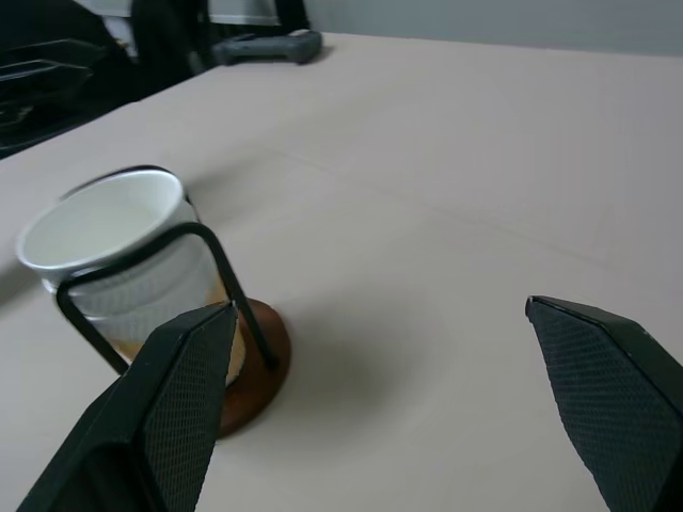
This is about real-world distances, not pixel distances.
Query: How far from the spot at [447, 367] is the spot at [173, 462]? A rough figure will do.
Result: I'd say 19 cm.
Query: Which is nearer to us in this shot, the spot at [447, 367] or the spot at [173, 462]?
Result: The spot at [173, 462] is nearer.
Query: Depth comparison between the spot at [194, 283] and the spot at [490, 243]: which is farther?
Result: I'd go with the spot at [490, 243].
Query: Which is farther from the spot the photo was taken from, the spot at [152, 314] or the spot at [212, 444]?
Result: Probably the spot at [152, 314].
Query: Let me know the depth of the spot at [123, 392]. A rough figure will do.
Result: I'd say 6 cm.
